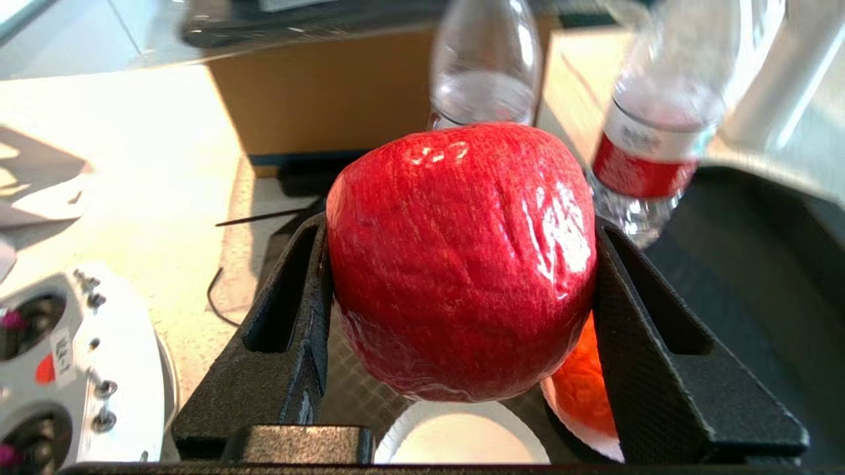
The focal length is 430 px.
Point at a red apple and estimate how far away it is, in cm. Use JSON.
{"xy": [462, 258], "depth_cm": 8.3}
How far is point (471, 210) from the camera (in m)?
0.085
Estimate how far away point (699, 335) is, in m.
0.079
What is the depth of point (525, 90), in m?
0.254
